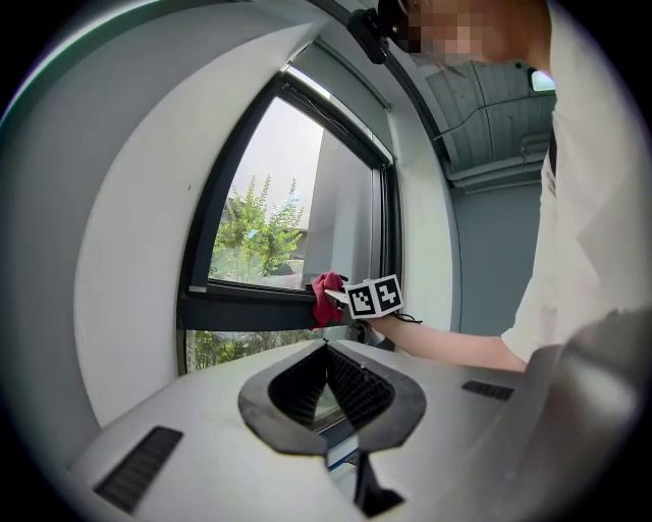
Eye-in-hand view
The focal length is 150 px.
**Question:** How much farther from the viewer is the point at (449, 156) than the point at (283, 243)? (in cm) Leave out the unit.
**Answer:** 74.4

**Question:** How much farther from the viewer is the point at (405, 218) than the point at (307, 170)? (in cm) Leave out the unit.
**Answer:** 16.3

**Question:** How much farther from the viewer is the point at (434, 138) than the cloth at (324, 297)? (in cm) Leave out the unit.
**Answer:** 74.4

